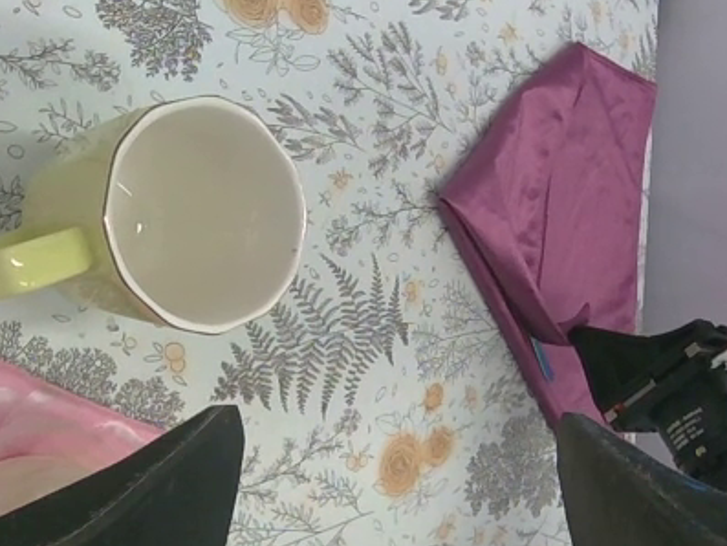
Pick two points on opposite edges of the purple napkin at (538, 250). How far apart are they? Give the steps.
Actual size ≈ 26.9 cm
Opposite edges: (527, 381), (555, 56)
Size in pixels = sqrt((555 - 527)^2 + (381 - 56)^2) = 326 px
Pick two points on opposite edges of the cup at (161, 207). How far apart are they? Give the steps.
Actual size ≈ 11.0 cm
Opposite edges: (27, 187), (302, 229)
Size in pixels = sqrt((302 - 27)^2 + (229 - 187)^2) = 278 px
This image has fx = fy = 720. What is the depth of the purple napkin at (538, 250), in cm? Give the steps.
Distance from the camera = focal length * actual size / size in pixels = 720 * 26.9 / 326 = 59.4 cm
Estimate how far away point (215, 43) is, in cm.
37.5
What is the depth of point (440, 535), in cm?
54.6
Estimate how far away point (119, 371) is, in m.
0.351
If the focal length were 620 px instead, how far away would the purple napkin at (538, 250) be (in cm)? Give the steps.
Distance from the camera = focal length * actual size / size in pixels = 620 * 26.9 / 326 = 51.2 cm
